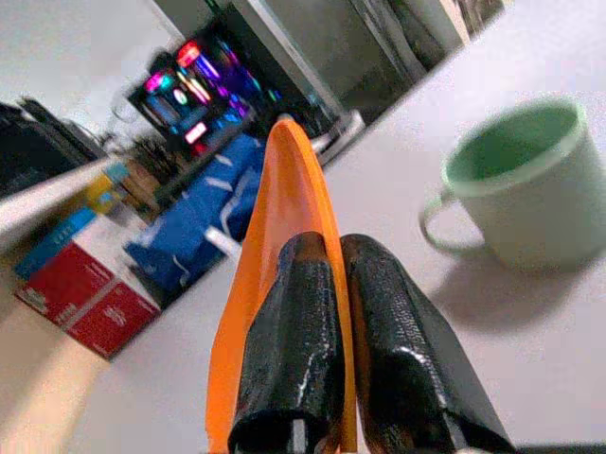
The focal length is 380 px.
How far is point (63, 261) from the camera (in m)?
0.70
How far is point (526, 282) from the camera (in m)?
0.25
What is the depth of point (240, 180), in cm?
74.1
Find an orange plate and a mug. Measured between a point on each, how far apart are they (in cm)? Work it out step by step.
Orange plate: pixel (294, 205), depth: about 14.6 cm
Mug: pixel (525, 174), depth: about 21.7 cm
Difference in the image plane: about 13.2 cm
Depth difference = 21.7 - 14.6 = 7.1 cm
Total distance = sqrt(difference in the image plane^2 + depth difference^2) = sqrt(13.2^2 + 7.1^2) = 15.0 cm
